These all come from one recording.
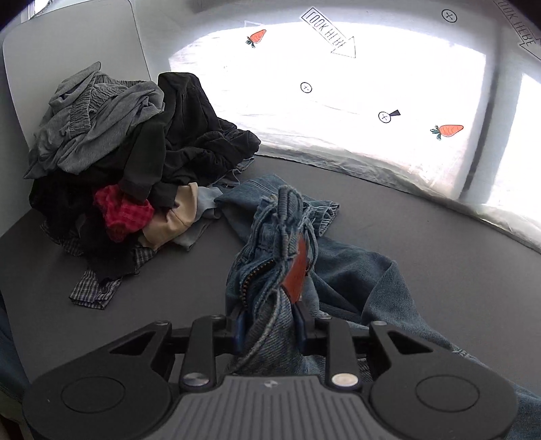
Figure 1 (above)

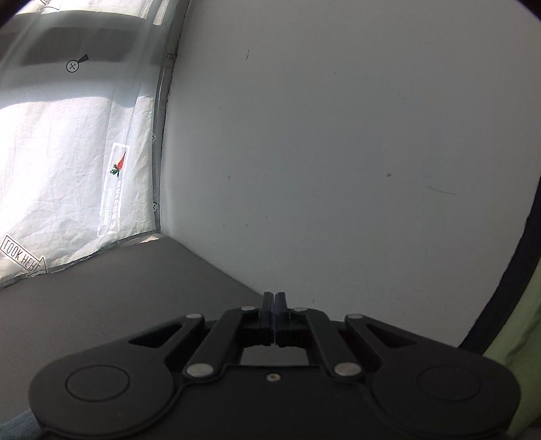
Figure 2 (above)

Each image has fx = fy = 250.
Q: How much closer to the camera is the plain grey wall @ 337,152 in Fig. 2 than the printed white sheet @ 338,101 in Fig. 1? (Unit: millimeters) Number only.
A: 168
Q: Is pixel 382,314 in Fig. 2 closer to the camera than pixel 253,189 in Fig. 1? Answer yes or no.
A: yes
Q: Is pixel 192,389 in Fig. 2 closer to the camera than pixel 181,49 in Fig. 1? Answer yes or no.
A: yes
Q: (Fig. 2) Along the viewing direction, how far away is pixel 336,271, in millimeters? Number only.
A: 369
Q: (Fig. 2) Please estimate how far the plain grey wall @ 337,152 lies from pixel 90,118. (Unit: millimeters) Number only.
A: 496
